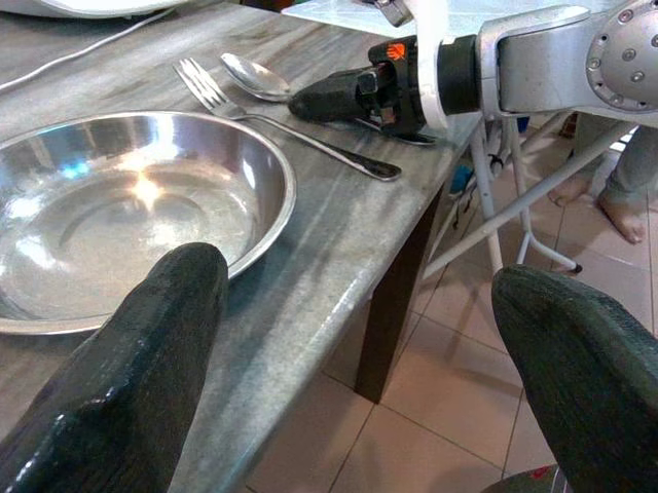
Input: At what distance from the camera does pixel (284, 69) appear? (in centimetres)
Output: 40.2 cm.
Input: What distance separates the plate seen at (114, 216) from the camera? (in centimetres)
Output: 22.4 cm.
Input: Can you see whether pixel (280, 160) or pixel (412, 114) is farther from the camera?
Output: Pixel (412, 114).
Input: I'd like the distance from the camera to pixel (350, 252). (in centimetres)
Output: 21.9 cm.
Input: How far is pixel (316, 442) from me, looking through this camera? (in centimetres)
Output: 84.4 cm.
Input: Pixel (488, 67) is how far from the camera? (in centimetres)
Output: 24.6 cm.
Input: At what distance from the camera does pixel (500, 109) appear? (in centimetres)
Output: 26.1 cm.
